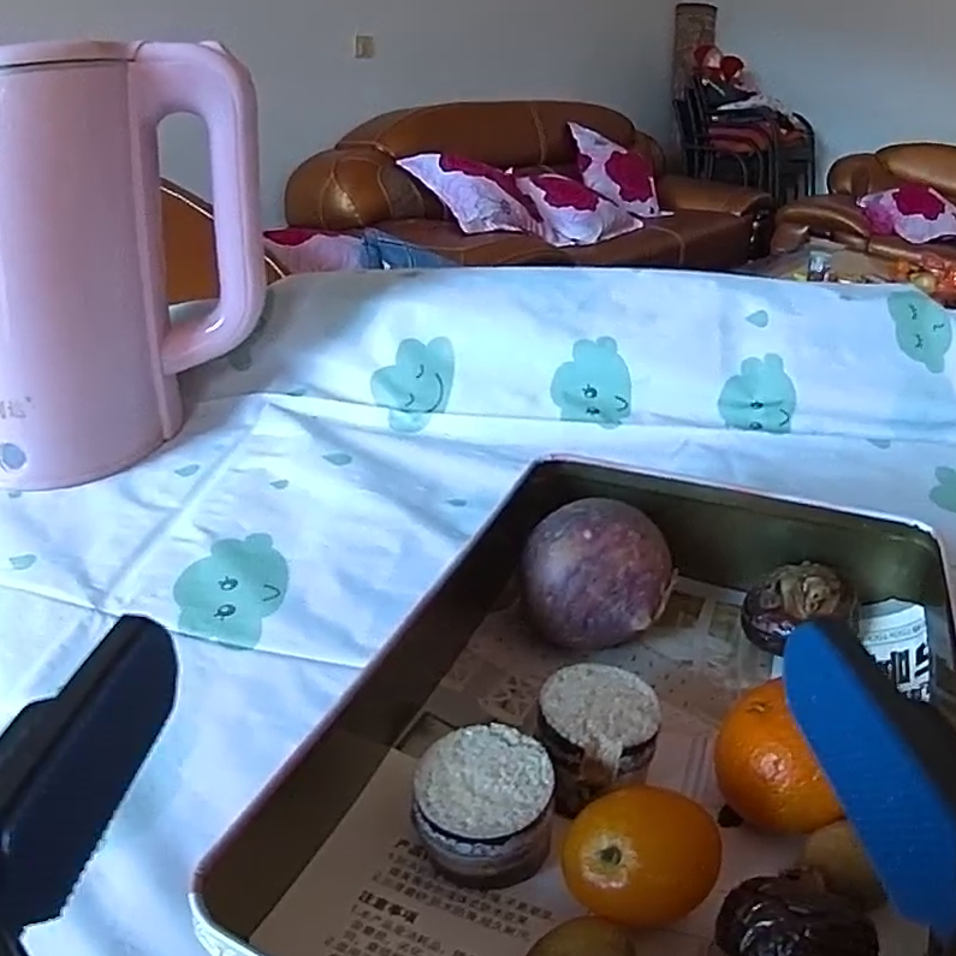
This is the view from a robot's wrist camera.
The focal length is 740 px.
If each had a box made to fit it snugly and you swapped their boxes, which would not fit in its new box, the purple fruit @ 594,568 or the pink kettle @ 60,351?
the pink kettle
If you number the objects in this photo along a horizontal line so that the purple fruit @ 594,568 gets a larger number than the dark brown wrinkled fruit @ 801,937, do you start counting from the left or right?
right
Sweeping your gaze from the left side of the picture, which of the pink kettle @ 60,351 or the dark brown wrinkled fruit @ 801,937 would you notice later?
the dark brown wrinkled fruit
If a robot asked for the item further left, in the camera's view, chose wrongly, which did it take, the pink kettle @ 60,351 or the purple fruit @ 594,568?
the purple fruit
Which one is the better candidate to cover up the other by being placed over it, the purple fruit @ 594,568 or the pink kettle @ 60,351?
the pink kettle
